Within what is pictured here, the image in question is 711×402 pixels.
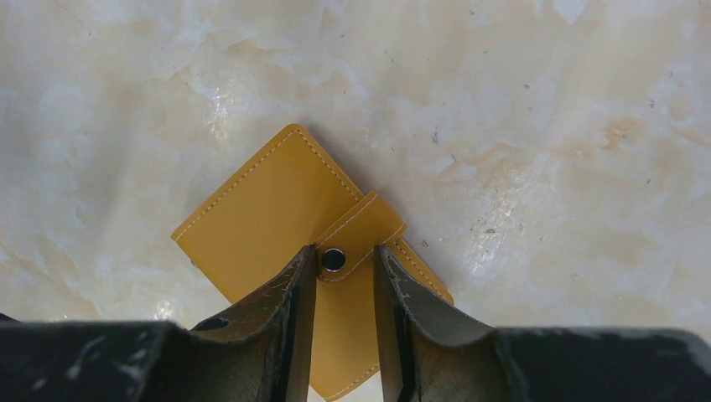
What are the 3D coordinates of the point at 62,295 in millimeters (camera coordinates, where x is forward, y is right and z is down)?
(188, -154, 48)

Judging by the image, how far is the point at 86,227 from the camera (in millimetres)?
178

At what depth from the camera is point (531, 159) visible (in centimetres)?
14.9

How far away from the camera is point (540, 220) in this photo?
0.153 m

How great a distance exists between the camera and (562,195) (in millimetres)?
150

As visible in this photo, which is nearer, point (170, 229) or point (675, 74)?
point (675, 74)

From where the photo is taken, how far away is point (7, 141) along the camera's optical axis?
17.4 cm

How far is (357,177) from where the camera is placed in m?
0.158

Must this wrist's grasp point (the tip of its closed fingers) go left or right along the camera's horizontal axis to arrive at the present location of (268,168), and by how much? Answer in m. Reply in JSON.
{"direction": "left", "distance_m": 0.031}

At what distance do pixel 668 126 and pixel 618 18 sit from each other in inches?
1.83

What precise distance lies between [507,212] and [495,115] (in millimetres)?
41

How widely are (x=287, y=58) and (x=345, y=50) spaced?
0.025m

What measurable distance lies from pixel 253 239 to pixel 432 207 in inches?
3.04

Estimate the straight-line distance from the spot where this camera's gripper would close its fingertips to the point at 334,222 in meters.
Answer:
0.014

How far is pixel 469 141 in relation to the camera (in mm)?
150

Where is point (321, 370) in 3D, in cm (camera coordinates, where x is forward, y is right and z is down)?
(15.8, -1.5, 7.3)

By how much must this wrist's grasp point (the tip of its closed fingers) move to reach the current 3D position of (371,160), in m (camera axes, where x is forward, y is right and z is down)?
(0.007, 0.011, -0.039)

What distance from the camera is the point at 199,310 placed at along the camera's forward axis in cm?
18.0

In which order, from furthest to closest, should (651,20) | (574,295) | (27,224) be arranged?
1. (27,224)
2. (574,295)
3. (651,20)

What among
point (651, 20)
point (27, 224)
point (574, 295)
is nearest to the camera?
point (651, 20)

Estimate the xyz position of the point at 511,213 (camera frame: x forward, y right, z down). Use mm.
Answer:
(154, 66, 4)

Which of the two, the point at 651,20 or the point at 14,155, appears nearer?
the point at 651,20

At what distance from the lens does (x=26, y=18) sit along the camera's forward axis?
0.528 feet

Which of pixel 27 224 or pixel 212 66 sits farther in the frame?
pixel 27 224

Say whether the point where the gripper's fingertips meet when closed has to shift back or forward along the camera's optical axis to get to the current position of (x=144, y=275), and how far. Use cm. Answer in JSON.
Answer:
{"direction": "forward", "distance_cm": 3.1}

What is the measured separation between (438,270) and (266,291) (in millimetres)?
91
